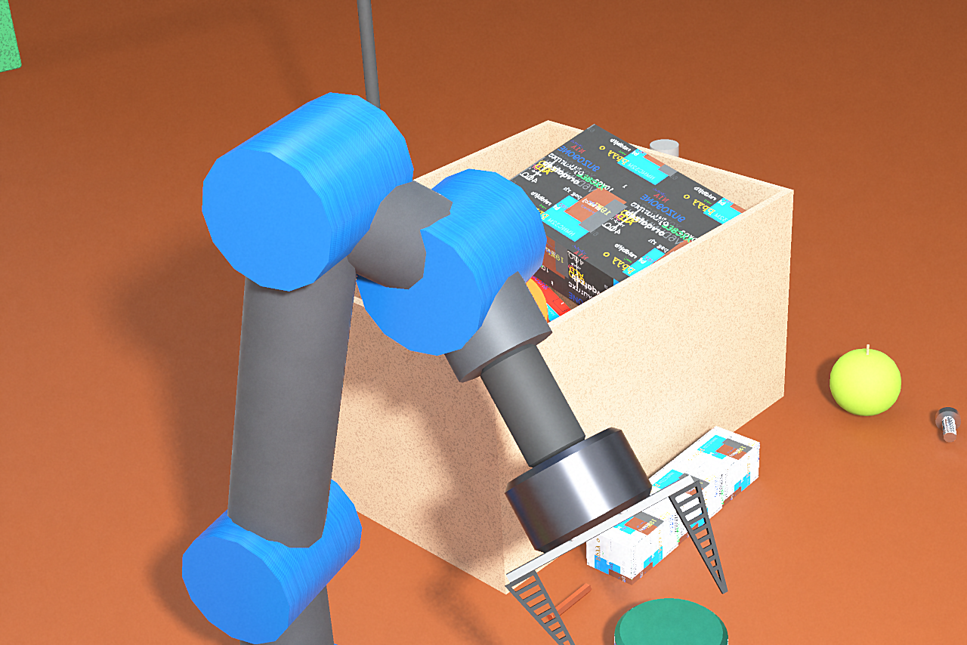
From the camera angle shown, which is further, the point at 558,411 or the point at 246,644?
the point at 246,644

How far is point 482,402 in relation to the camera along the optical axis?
116.3 centimetres

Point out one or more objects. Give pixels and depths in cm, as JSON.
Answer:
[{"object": "bolt", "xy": [948, 422], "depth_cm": 140.0}, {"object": "box", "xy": [660, 524], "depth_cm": 125.0}]

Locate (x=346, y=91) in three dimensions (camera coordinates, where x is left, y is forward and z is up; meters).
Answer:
(0.211, 2.333, 0.356)

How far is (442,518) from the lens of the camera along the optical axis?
1.263 m

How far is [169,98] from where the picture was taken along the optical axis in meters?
2.349

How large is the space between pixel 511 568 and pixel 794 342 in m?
0.492

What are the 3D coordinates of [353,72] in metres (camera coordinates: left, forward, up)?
(0.207, 2.409, 0.397)

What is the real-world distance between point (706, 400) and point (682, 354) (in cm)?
7.5

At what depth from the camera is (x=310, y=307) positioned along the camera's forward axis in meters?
0.894

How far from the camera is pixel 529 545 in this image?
4.083 ft

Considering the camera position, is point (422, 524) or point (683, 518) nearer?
point (683, 518)

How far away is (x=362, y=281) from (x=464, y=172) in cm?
10.1

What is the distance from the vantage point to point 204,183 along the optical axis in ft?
2.810

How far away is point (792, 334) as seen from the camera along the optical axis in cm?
159.4

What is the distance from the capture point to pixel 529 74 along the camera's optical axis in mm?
2358

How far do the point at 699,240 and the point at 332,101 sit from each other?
0.496 m

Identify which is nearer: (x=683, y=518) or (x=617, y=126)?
(x=683, y=518)
